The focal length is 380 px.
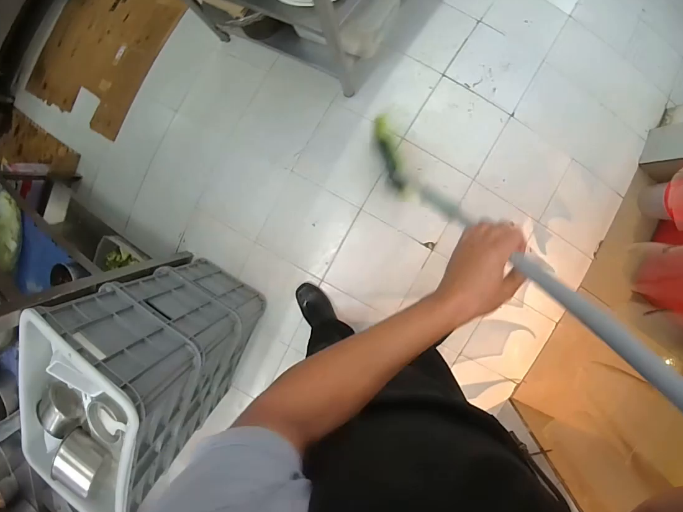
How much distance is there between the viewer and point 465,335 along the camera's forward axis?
144.0 centimetres

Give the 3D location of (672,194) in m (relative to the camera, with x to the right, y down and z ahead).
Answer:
(0.999, -0.214, 0.839)

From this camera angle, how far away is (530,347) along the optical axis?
1.393 m

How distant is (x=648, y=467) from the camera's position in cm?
54.2

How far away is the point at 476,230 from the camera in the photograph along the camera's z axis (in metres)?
0.472

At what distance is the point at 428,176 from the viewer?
1.346 m

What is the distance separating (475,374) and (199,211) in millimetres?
1339

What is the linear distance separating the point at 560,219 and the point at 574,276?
245 millimetres

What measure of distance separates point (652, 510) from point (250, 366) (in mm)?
1447

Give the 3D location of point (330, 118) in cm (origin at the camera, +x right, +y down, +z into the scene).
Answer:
(-5.6, -51.4, 137.8)

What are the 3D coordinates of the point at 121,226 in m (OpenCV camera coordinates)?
(-1.026, -0.147, 1.559)

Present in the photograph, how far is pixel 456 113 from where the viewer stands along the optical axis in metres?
1.321

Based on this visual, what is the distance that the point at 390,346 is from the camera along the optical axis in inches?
16.86

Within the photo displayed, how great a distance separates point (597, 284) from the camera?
1294 mm

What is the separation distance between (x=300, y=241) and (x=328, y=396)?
1.080m

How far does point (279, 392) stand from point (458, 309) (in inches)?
9.04

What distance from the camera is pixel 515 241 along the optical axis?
0.438 metres

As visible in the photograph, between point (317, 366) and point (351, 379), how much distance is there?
4.2 centimetres
